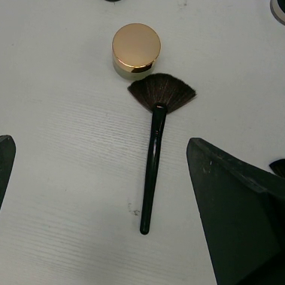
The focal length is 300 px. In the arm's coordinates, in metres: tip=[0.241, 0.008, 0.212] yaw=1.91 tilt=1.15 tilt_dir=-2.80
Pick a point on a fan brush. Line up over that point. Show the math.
Fan brush: at (154, 141)
Where the gripper would land: (108, 168)
Gap right in the picture ≈ 0.054 m
Gap up in the picture ≈ 0.031 m
Picture right, in the arm's axes = (cos(yaw), sin(yaw)) = (cos(1.91), sin(1.91)) = (-0.333, 0.943)
Picture up, in the arm's axes = (-sin(yaw), cos(yaw)) = (-0.943, -0.333)
Move = gap right × picture right + gap up × picture up = 0.054 × (-0.333, 0.943) + 0.031 × (-0.943, -0.333) = (-0.047, 0.041) m
Target = tip + move = (0.241, 0.008) + (-0.047, 0.041) = (0.194, 0.049) m
Length of the move = √((-0.047)² + 0.041²) = 0.062 m
Lined up to begin with (within 0.02 m)? 0.062 ≥ 0.02, so no
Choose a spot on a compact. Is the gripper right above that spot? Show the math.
Compact: at (136, 50)
Where the gripper would land: (108, 168)
Gap right in the picture ≈ 0.032 m
Gap up in the picture ≈ 0.128 m
Picture right, in the arm's axes = (cos(yaw), sin(yaw)) = (cos(1.91), sin(1.91)) = (-0.333, 0.943)
Picture up, in the arm's axes = (-sin(yaw), cos(yaw)) = (-0.943, -0.333)
Move = gap right × picture right + gap up × picture up = 0.032 × (-0.333, 0.943) + 0.128 × (-0.943, -0.333) = (-0.131, -0.012) m
Target = tip + move = (0.241, 0.008) + (-0.131, -0.012) = (0.110, -0.004) m
Length of the move = √((-0.131)² + (-0.012)²) = 0.132 m
Lined up (within 0.02 m)? 0.132 ≥ 0.02, so no
